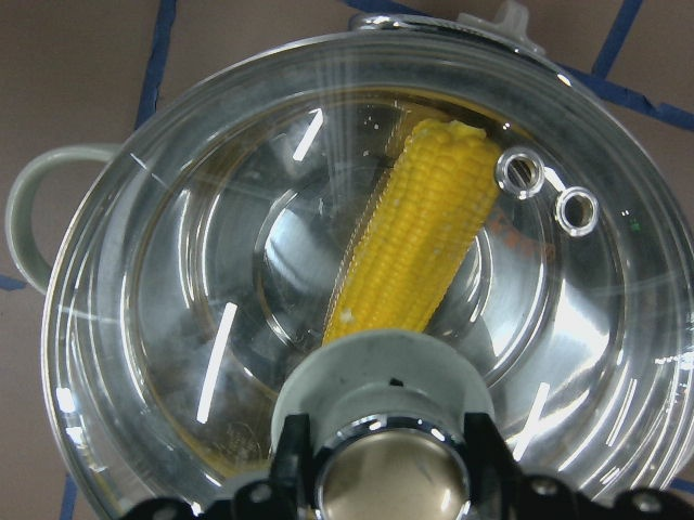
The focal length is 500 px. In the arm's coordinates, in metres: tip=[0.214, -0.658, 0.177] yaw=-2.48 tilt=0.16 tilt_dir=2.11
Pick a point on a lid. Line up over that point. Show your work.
Lid: pixel (208, 238)
Where the gripper would land: (386, 441)
Offset right in the image ~ -0.086 m
Offset up in the image ~ 0.041 m
Image right, in the arm's axes = (cos(yaw), sin(yaw)) = (cos(-2.48), sin(-2.48)) = (-0.789, -0.614)
Image up, in the arm's axes = (-sin(yaw), cos(yaw)) = (0.614, -0.789)
Move = offset right * image right + offset up * image up = -0.086 * (-0.789, -0.614) + 0.041 * (0.614, -0.789) = (0.093, 0.020) m
Target = tip + move = (0.214, -0.658) + (0.093, 0.020) = (0.307, -0.638) m
Length of the move = sqrt(0.093**2 + 0.020**2) = 0.095 m
Lined up before moving (within 0.02 m)? 0.095 >= 0.02, so no
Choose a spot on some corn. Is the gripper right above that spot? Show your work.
Corn: pixel (435, 203)
Where the gripper would land: (386, 441)
Offset right in the image ~ 0.026 m
Offset up in the image ~ 0.064 m
Image right, in the arm's axes = (cos(yaw), sin(yaw)) = (cos(-2.48), sin(-2.48)) = (-0.789, -0.614)
Image up, in the arm's axes = (-sin(yaw), cos(yaw)) = (0.614, -0.789)
Move = offset right * image right + offset up * image up = 0.026 * (-0.789, -0.614) + 0.064 * (0.614, -0.789) = (0.019, -0.066) m
Target = tip + move = (0.214, -0.658) + (0.019, -0.066) = (0.233, -0.724) m
Length of the move = sqrt(0.019**2 + (-0.066)**2) = 0.069 m
Lined up (within 0.02 m)? 0.069 >= 0.02, so no
